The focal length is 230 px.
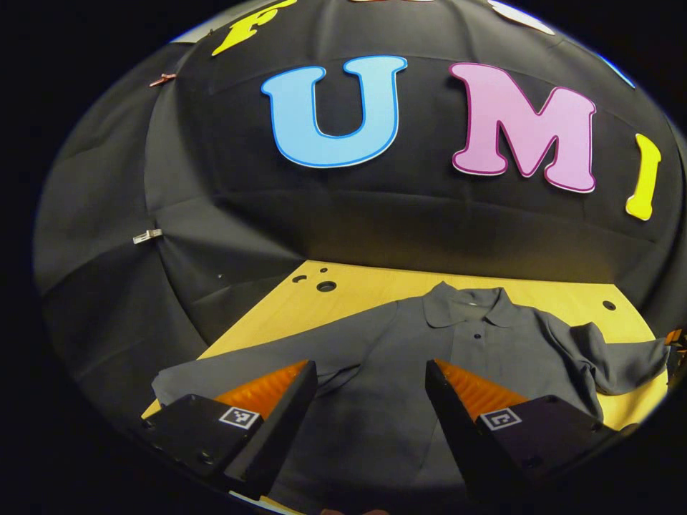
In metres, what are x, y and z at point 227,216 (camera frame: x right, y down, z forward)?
(-0.386, -0.154, 0.683)

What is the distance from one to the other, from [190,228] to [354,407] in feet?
2.387

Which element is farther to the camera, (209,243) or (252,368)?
(209,243)

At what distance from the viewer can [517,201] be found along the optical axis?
1.235 feet

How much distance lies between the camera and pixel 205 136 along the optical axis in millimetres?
532

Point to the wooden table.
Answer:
[373,282]

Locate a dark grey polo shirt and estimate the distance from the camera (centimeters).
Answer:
(409, 357), 33.9 centimeters

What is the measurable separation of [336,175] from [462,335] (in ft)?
1.550

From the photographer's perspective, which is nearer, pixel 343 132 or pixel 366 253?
pixel 343 132

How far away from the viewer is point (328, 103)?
1.300ft

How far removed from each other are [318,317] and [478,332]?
341 mm

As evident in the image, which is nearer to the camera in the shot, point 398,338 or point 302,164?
point 398,338

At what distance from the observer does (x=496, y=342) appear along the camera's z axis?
328mm

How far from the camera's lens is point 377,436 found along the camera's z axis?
21.4 centimetres

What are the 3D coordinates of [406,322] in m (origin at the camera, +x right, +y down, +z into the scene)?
(0.121, 0.147, 0.423)

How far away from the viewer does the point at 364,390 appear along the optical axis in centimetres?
29.5

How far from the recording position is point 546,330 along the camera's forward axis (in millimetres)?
296

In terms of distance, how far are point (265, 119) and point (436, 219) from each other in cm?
51.1

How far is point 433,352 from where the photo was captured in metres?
0.344
